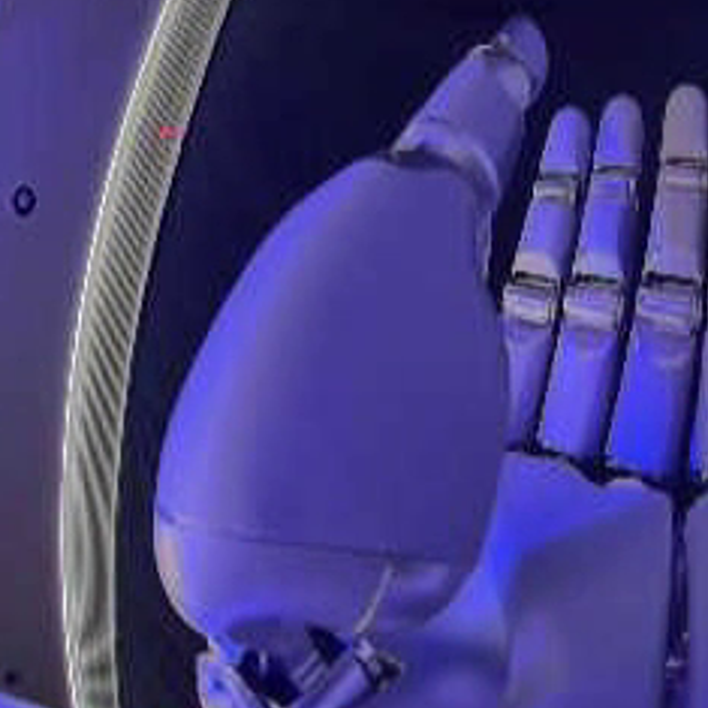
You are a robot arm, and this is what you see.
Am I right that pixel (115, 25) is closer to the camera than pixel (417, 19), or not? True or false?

false

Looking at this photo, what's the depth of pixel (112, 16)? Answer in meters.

1.21

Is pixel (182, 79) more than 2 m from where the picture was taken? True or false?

false

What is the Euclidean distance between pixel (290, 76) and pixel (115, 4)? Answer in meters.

0.85

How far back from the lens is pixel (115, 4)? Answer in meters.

1.20

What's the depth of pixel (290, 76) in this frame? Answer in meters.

1.05

